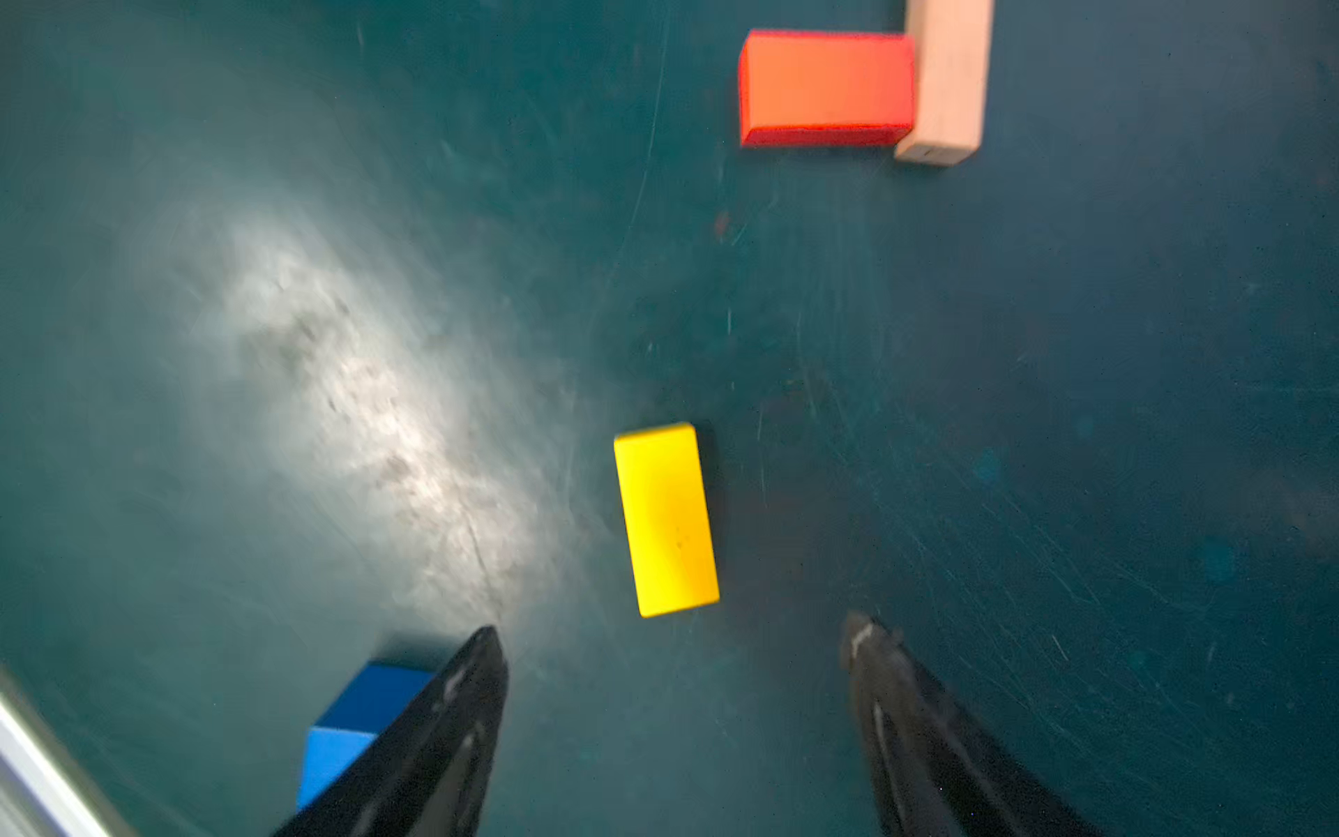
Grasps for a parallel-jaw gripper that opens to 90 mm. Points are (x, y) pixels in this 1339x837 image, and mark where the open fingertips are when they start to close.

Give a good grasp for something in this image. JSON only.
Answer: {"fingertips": [[597, 528], [729, 501]]}

